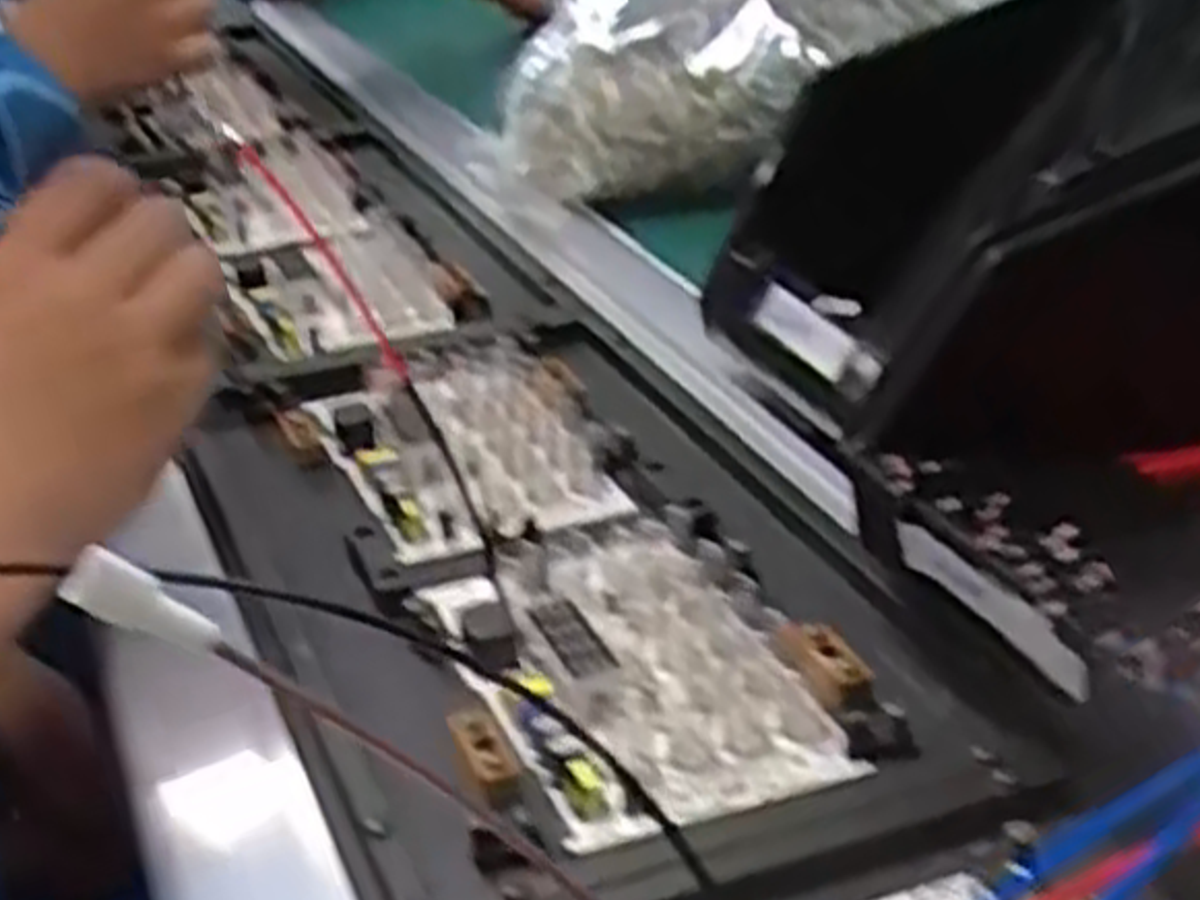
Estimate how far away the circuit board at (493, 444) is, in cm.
57.1
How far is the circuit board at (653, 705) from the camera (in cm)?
44.9
